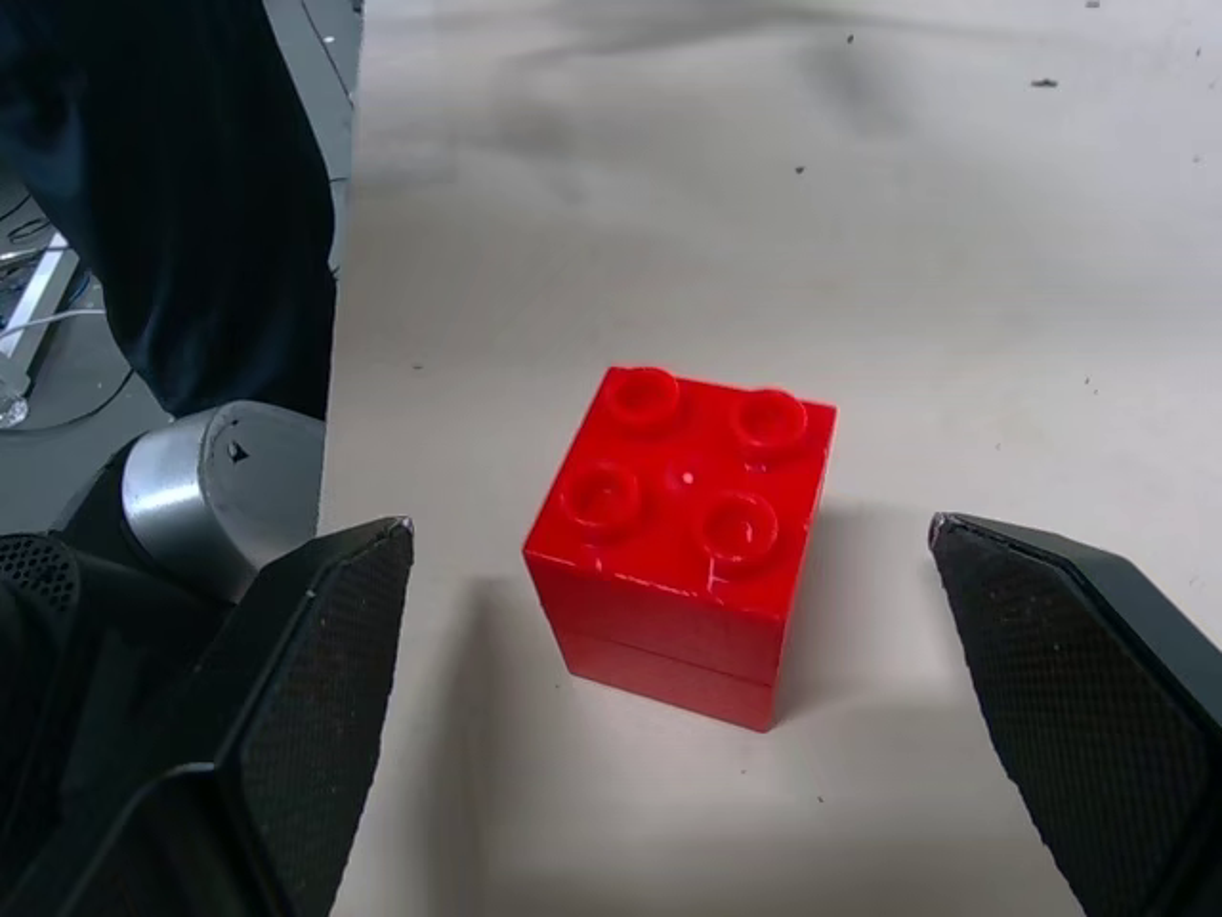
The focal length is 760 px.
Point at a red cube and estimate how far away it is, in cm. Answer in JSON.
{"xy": [663, 549], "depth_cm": 8.3}
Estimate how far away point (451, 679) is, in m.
0.110
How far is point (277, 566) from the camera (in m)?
0.081
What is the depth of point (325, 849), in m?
0.068
